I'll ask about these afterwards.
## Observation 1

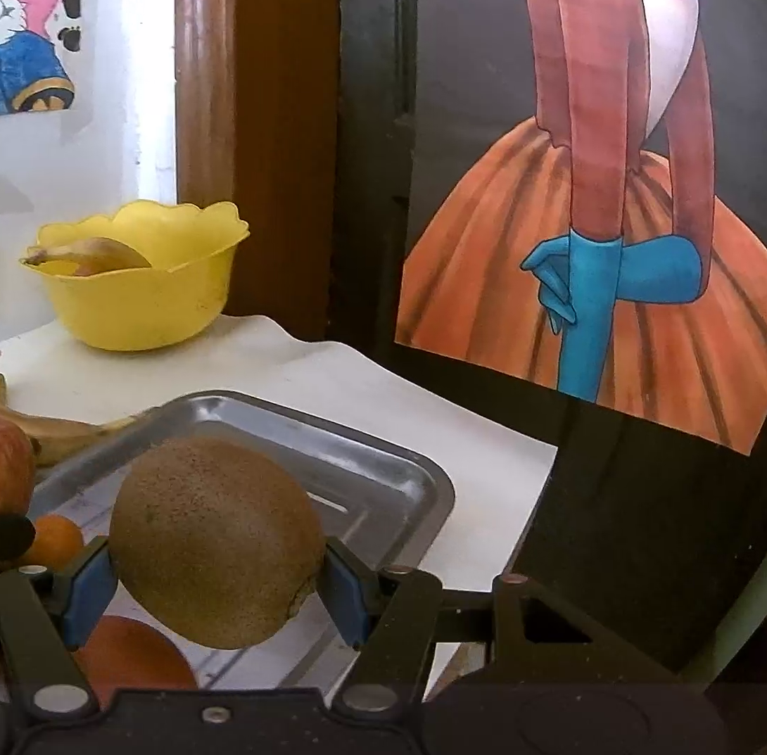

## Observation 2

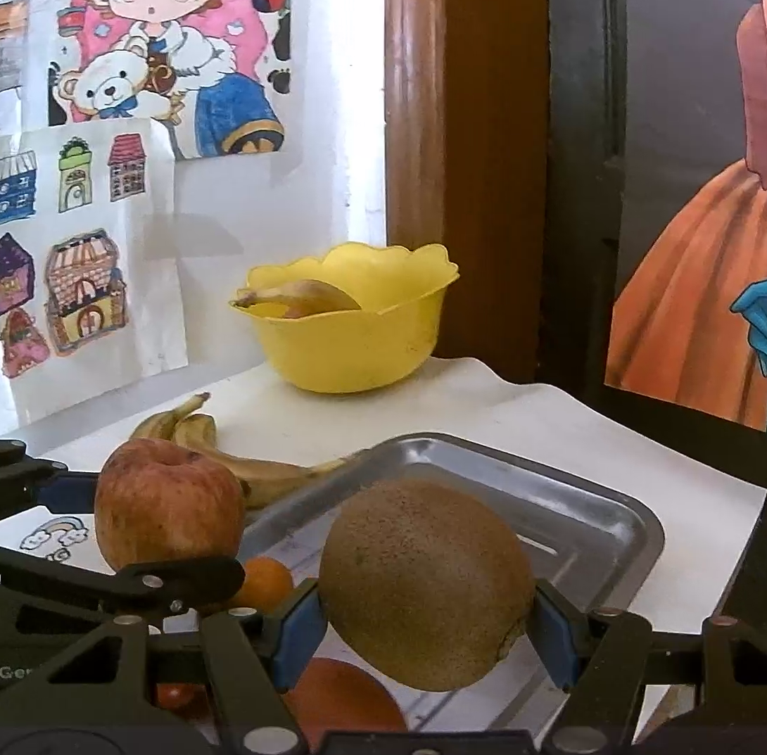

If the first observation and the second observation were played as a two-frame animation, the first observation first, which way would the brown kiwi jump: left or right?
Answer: right
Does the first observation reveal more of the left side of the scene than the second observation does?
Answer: no
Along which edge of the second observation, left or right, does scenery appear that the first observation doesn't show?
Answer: left
